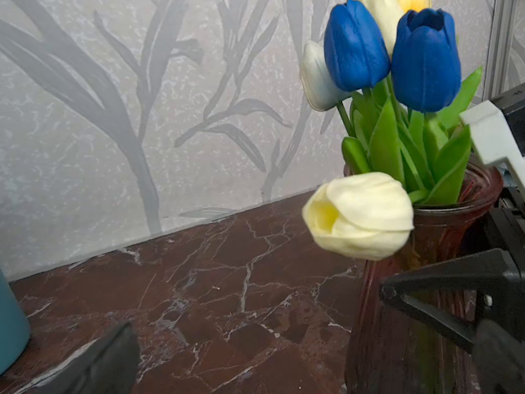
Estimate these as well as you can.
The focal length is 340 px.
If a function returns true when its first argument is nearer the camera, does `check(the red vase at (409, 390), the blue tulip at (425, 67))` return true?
no

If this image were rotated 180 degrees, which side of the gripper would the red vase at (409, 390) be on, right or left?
left

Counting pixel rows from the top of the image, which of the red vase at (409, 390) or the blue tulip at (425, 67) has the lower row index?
the blue tulip

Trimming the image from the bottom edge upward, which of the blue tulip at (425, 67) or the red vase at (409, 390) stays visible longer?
the blue tulip

